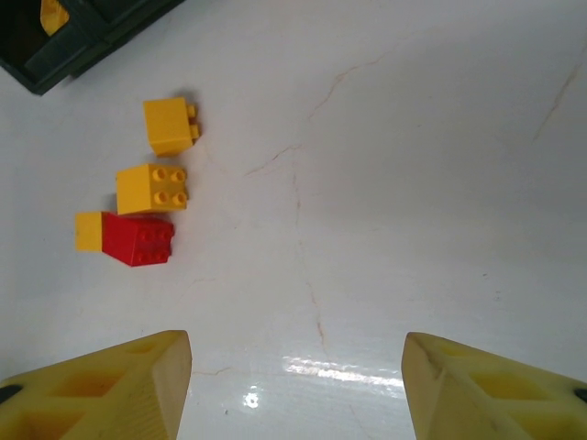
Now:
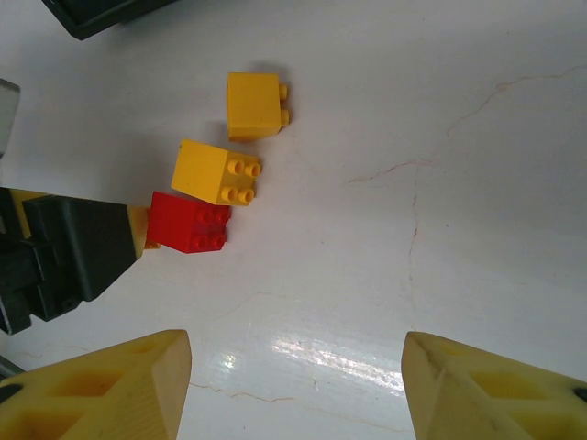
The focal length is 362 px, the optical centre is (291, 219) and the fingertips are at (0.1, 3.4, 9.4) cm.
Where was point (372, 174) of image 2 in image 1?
[263, 164]
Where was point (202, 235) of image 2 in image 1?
[146, 251]
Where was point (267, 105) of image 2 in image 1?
[177, 123]
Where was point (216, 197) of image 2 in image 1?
[150, 203]
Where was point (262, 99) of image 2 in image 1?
[173, 118]
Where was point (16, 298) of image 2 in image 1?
out of view
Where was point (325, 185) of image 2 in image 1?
[232, 180]
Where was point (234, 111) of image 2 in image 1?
[152, 131]
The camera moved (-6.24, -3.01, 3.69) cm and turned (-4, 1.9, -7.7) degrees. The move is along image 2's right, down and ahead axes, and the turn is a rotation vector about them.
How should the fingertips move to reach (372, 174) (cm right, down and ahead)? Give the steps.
In image 1: (263, 164)
Lens distortion: small
Without the rotation = (263, 164) rotated by (4, -1.9, 7.7) degrees = (260, 134)
Parallax in x = 260 - 372 = -112 px
Pixels from centre = 260 - 291 = -31 px
Depth = (focal length * move right - pixels from centre * move ahead) / parallax = (362 * (-6.24) - (-31) * 3.69) / (-112) = (-2258.88 - (-114.39)) / (-112) = -2144.49 / (-112) = 19.1 cm
Right of the camera = (x - centre x) * depth / focal length = (372 - 291) * 19.1 / 362 = 4.3 cm
Down from the camera = (y - centre y) * depth / focal length = (174 - 219) * 19.1 / 362 = -2.4 cm
From the fingertips = (right, down, depth) - fingertips = (4.3, -2.4, 19.1) - (0.1, 3.4, 9.4) = (4.2, -5.8, 9.7) cm
Would closing now pinch that exact spot? no
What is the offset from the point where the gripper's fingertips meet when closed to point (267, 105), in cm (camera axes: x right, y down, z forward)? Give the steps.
In image 1: (177, 123)
Lens distortion: small
Without the rotation = (177, 123) rotated by (4, -1.9, 7.7) degrees = (177, 78)
Parallax in x = 177 - 267 = -90 px
Pixels from centre = 177 - 291 = -114 px
Depth = (focal length * move right - pixels from centre * move ahead) / parallax = (362 * (-6.24) - (-114) * 3.69) / (-90) = (-2258.88 - (-420.66)) / (-90) = -1838.22 / (-90) = 20.4 cm
Right of the camera = (x - centre x) * depth / focal length = (267 - 291) * 20.4 / 362 = -1.4 cm
Down from the camera = (y - centre y) * depth / focal length = (105 - 219) * 20.4 / 362 = -6.4 cm
From the fingertips = (right, down, depth) - fingertips = (-1.4, -6.4, 20.4) - (0.1, 3.4, 9.4) = (-1.5, -9.8, 11.0) cm
Would closing now pinch that exact spot? no
